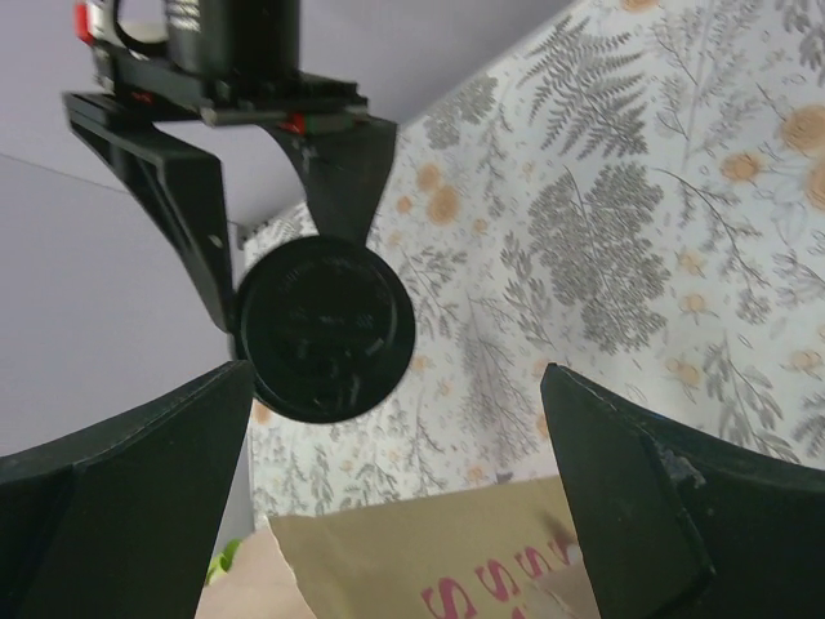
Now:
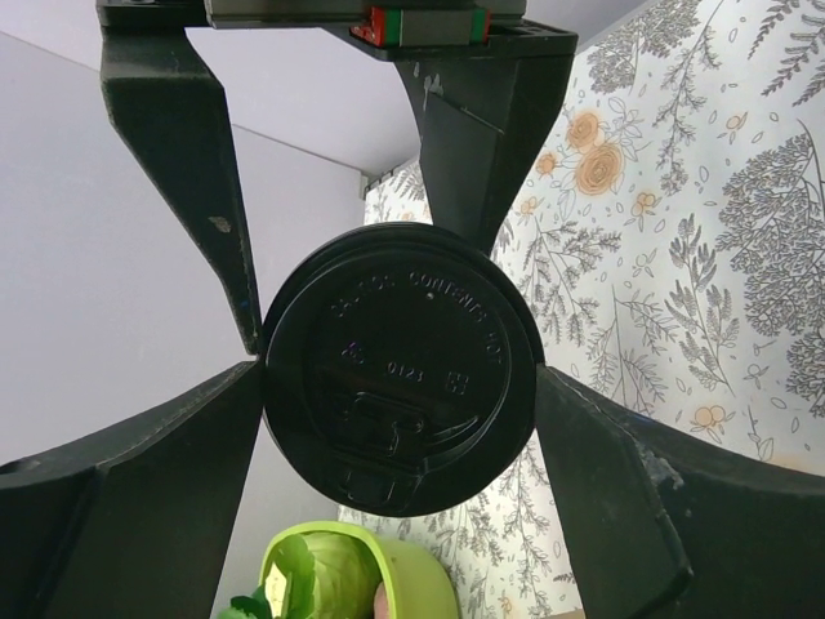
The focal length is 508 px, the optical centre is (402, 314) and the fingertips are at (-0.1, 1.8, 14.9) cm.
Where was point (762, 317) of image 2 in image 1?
[563, 294]
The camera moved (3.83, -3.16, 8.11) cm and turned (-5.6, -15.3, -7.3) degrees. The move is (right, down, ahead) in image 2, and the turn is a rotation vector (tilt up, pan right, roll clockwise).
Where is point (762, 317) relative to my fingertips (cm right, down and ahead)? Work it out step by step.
Match in image 1: (563, 294)
Lens distortion: small
With the camera's turn undone = (563, 294) rotated by (5.6, 15.3, 7.3) degrees = (737, 271)
Disparity in y = 271 − 317 = -46 px
Pixels from centre = 271 − 314 = -43 px
Depth = (focal length × move down − pixels from centre × move ahead) ÷ disparity = (508 × (-3.16) − (-43) × 8.11) ÷ (-46) = (-1605.28 − (-348.73)) ÷ (-46) = -1256.55 ÷ (-46) = 27.3 cm
Right of the camera ≈ 19.6 cm
Down from the camera ≈ 0.2 cm
Offset = (right, down, depth) − fingertips = (19.6, 0.2, 27.3) − (-0.1, 1.8, 14.9) = (19.7, -1.6, 12.4) cm
Is that point where the fingertips would close? no
